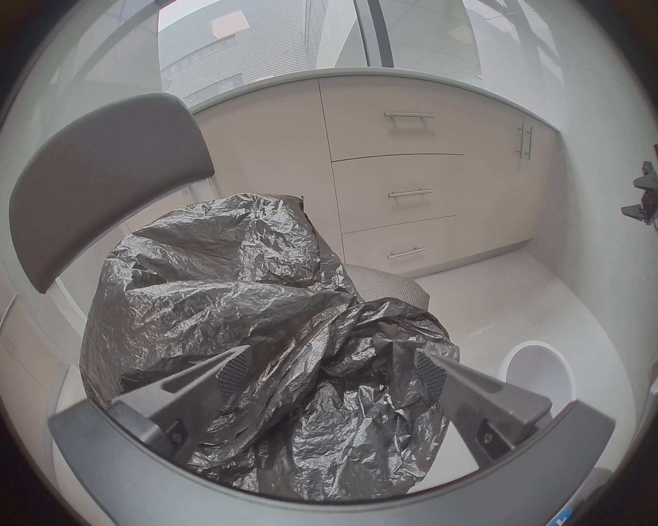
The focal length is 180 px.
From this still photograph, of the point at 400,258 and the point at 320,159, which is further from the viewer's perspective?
the point at 400,258

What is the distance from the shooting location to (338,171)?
449 mm

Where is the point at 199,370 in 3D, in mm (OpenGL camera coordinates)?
(-56, -46, -59)

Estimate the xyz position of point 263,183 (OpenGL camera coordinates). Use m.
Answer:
(-0.174, 0.218, -0.441)

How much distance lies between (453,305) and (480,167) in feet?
1.80

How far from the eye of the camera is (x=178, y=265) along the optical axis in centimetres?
12.1

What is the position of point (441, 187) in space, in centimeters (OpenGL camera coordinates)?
(37.5, 25.2, -50.2)

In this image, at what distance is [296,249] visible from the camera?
0.18m

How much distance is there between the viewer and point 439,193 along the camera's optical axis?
0.51 meters

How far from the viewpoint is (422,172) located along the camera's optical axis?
46.8cm

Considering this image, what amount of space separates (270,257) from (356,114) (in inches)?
17.34

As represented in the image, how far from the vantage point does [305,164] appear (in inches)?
16.89

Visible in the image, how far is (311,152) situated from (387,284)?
38.9cm

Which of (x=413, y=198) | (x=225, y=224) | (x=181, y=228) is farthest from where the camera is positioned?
(x=413, y=198)

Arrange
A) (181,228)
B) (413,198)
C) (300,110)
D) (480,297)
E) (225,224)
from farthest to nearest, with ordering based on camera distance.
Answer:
(480,297) → (413,198) → (300,110) → (225,224) → (181,228)

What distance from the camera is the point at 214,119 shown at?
32.1cm

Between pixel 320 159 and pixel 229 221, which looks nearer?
pixel 229 221

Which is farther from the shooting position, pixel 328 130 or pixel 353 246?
pixel 353 246

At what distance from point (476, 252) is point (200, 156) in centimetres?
104.3

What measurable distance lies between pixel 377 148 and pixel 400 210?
0.680ft

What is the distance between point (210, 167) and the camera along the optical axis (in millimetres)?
275

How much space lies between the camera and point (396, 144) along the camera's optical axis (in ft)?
1.37

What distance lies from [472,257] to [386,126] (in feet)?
2.60
